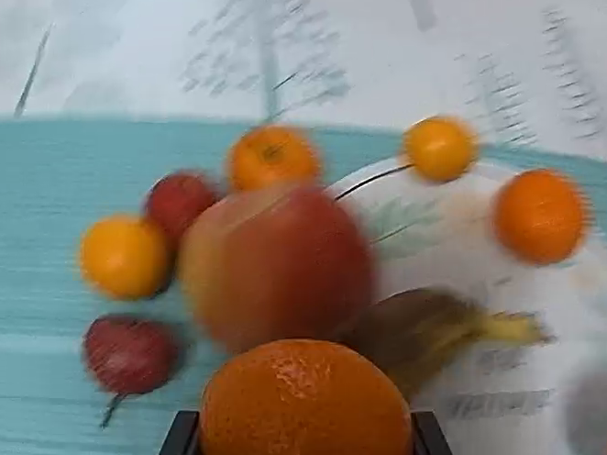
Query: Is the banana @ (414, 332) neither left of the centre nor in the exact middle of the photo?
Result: yes
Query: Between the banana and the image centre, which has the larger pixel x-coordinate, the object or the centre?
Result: the object
